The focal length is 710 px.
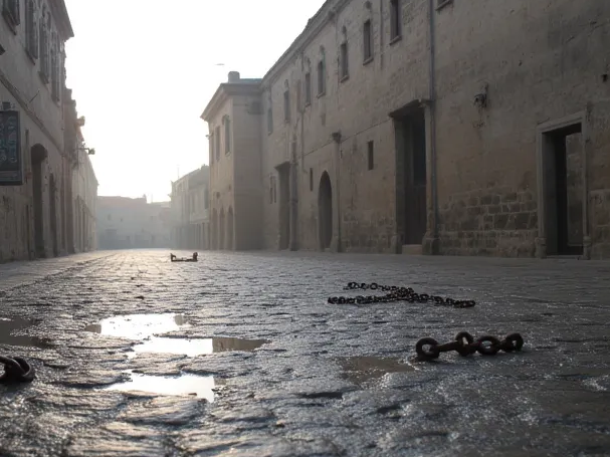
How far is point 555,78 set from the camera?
12728 millimetres

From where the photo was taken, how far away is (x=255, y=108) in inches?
1405

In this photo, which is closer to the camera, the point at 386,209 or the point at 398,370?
the point at 398,370

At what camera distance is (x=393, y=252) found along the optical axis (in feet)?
62.6

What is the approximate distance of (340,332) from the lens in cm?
376

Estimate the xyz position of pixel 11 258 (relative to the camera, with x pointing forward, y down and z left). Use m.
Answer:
(14.87, 0.64, 6.29)

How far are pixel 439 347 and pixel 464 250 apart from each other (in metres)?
13.2

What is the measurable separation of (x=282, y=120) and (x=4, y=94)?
17.2m

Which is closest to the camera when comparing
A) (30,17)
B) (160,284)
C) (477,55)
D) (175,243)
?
(160,284)

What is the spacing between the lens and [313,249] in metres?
27.2

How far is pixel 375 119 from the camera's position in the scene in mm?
20570

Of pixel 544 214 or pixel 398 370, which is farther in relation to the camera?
pixel 544 214

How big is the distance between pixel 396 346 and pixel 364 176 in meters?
18.3

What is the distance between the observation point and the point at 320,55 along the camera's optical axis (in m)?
25.9

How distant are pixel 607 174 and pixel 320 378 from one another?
10256 millimetres

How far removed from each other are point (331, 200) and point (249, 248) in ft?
35.3

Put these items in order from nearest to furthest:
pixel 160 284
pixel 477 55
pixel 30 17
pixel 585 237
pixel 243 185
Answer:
pixel 160 284, pixel 585 237, pixel 477 55, pixel 30 17, pixel 243 185

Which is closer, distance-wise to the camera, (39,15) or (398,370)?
(398,370)

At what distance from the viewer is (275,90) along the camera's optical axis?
3279 cm

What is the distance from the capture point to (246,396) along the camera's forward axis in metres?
2.27

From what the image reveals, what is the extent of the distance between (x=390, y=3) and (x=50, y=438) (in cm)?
1910

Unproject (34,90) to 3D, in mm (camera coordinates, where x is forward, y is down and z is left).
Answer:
(19237, -3791, 7438)

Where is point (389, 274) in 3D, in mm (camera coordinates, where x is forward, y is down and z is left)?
(9335, 601, -1085)
